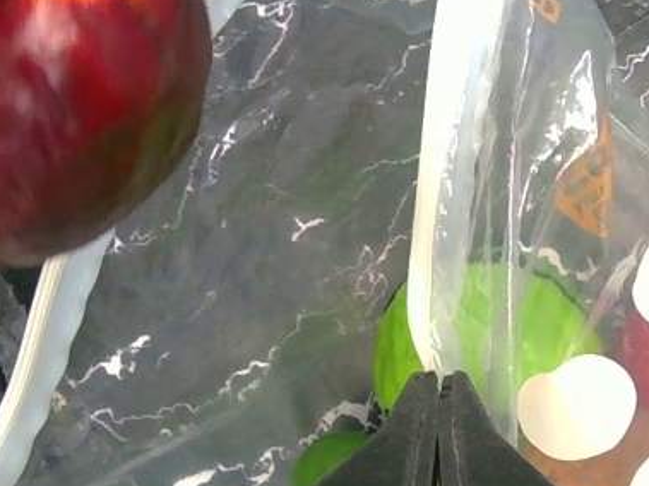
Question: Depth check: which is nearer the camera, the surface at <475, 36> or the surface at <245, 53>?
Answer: The surface at <475, 36>

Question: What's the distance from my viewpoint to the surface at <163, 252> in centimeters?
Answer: 34.0 centimeters

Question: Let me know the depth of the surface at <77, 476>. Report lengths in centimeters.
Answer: 35.8 centimeters

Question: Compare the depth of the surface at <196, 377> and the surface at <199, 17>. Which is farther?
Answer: The surface at <196, 377>

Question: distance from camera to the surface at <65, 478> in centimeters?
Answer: 35.9 centimeters

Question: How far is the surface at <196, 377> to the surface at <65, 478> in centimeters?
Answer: 8.3 centimeters

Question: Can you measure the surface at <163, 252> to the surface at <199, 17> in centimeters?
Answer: 22.4 centimeters

